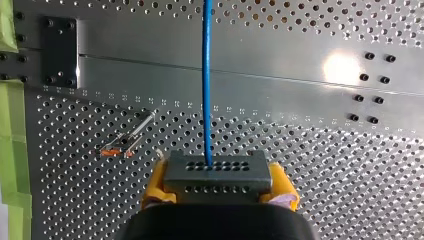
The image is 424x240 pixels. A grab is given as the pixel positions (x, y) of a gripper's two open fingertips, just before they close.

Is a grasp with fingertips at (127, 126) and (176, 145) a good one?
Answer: No

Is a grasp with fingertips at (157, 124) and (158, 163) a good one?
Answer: No

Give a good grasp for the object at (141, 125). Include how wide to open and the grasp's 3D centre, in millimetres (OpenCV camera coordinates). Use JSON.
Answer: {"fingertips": [[98, 134], [147, 154]], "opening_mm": 58, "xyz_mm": [-100, 18, 333]}

